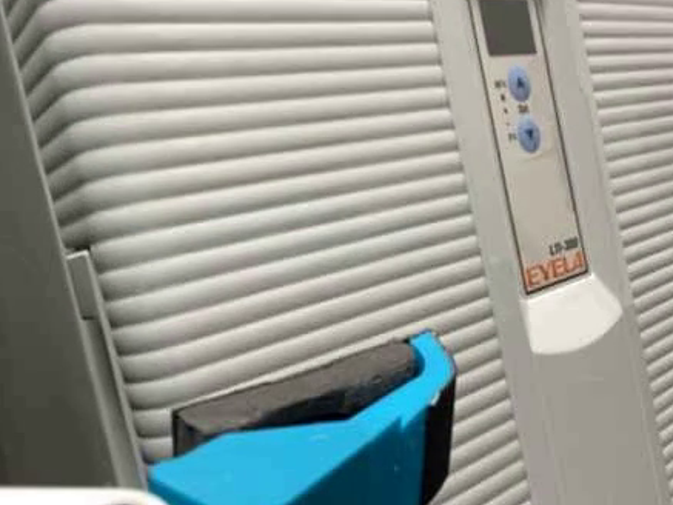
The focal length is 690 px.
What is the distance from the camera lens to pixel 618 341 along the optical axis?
0.259 m

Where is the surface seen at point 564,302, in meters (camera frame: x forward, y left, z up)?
(0.246, -0.080, -0.018)

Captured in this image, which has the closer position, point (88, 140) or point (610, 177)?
point (88, 140)

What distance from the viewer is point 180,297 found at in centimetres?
16.8

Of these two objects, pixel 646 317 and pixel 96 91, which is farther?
pixel 646 317

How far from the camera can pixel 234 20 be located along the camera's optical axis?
0.183 metres

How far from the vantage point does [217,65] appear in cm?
17.9

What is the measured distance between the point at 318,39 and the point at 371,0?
0.082 ft

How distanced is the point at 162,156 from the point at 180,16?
0.119 feet

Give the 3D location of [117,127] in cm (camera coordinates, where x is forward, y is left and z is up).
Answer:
(16.4, 5.2, 3.0)

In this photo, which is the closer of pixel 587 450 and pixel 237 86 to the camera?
pixel 237 86

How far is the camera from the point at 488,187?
0.229 meters

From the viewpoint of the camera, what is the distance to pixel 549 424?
0.768ft

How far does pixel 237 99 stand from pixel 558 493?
166 mm

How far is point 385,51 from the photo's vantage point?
0.689 ft

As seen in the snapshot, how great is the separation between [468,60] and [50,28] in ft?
0.426

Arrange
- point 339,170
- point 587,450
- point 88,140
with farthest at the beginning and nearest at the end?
point 587,450
point 339,170
point 88,140

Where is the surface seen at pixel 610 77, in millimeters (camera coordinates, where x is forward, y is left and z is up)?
(275, -107, 68)

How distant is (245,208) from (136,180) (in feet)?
0.093

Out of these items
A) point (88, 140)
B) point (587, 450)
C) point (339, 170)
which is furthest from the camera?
point (587, 450)

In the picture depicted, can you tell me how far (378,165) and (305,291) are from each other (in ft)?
0.148

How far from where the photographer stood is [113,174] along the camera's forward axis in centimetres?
16.4

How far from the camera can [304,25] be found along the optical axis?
0.195m
